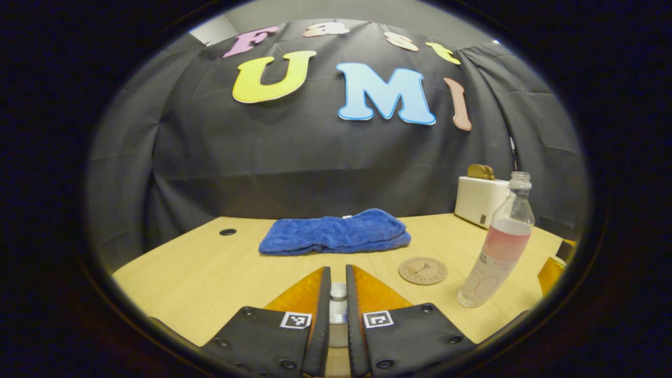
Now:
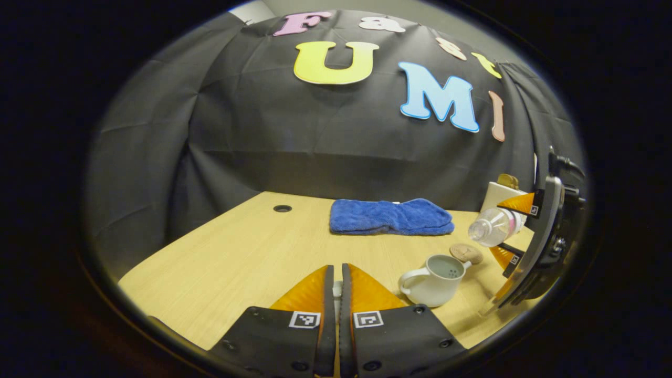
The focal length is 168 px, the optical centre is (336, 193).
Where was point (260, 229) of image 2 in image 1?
[200, 252]
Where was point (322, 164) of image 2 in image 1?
[263, 183]
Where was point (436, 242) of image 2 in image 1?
[383, 258]
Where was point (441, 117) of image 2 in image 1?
[387, 115]
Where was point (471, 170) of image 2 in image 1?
[434, 167]
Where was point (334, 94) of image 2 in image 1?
[269, 111]
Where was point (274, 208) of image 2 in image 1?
[220, 232]
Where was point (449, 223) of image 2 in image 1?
[403, 234]
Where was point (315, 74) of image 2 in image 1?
[250, 93]
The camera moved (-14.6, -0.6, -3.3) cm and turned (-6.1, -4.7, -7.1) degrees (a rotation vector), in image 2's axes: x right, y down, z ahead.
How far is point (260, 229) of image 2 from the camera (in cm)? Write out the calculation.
In image 1: (200, 252)
Lens distortion: too large to triangulate
Depth by eye ≈ 36.4 cm
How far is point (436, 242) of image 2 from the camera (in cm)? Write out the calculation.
In image 1: (383, 258)
Lens distortion: too large to triangulate
Depth by eye ≈ 35.4 cm
